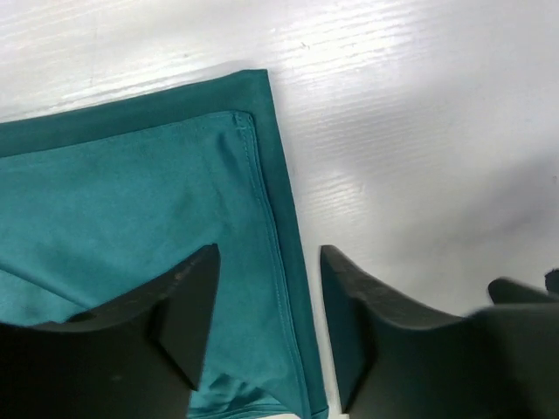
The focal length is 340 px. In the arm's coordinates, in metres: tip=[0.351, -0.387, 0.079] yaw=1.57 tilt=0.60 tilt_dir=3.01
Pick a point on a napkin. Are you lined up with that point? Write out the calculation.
Napkin: at (132, 201)
Going straight down, the gripper lands at: (263, 212)
Error right in the picture: about -0.076 m
Error up in the picture: about 0.009 m
Picture right, in the arm's axes = (cos(yaw), sin(yaw)) = (cos(1.57), sin(1.57)) = (0.001, 1.000)
Picture up, in the arm's axes = (-sin(yaw), cos(yaw)) = (-1.000, 0.001)
Move = error right * picture right + error up * picture up = -0.076 * (0.001, 1.000) + 0.009 * (-1.000, 0.001) = (-0.009, -0.076) m
New position = tip + move = (0.351, -0.387) + (-0.009, -0.076) = (0.342, -0.463) m
Length of the move = sqrt((-0.009)^2 + (-0.076)^2) = 0.077 m
Lined up (within 0.02 m)? 0.077 >= 0.02, so no
